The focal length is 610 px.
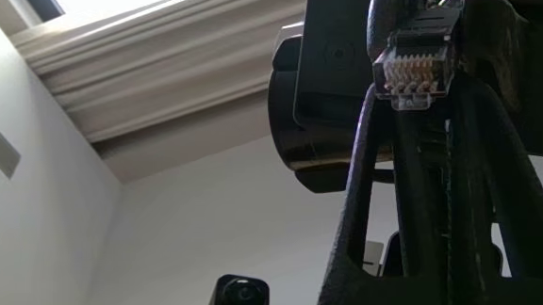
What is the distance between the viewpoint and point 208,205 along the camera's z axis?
279.6cm

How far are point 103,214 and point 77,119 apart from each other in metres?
0.440

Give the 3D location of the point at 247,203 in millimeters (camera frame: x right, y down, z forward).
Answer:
(-96, 216, 2711)

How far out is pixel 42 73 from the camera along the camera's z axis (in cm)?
278.3

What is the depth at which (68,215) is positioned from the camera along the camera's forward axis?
2679 mm

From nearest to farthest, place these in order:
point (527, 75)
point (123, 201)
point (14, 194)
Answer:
point (527, 75), point (14, 194), point (123, 201)

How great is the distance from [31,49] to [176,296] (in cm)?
118.3

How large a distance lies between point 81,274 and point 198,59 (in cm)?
98.8

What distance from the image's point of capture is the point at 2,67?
2.580 metres

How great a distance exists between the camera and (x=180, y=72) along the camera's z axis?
9.103 ft

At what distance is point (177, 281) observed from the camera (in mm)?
2522

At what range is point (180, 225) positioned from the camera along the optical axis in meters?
2.767

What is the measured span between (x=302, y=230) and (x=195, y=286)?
0.452 meters

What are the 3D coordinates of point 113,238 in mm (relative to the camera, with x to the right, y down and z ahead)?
(-673, 370, 2868)

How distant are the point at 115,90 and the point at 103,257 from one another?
71.7 cm

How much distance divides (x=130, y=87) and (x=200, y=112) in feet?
1.049

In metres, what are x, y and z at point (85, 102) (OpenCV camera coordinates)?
(-0.804, -0.228, 2.872)

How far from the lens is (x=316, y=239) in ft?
7.893

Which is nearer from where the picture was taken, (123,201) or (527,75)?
(527,75)

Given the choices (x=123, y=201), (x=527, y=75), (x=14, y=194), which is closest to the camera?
(x=527, y=75)

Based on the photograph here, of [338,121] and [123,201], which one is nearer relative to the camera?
[338,121]

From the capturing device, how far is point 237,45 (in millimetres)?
2696

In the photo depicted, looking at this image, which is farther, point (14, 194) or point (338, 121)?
point (14, 194)
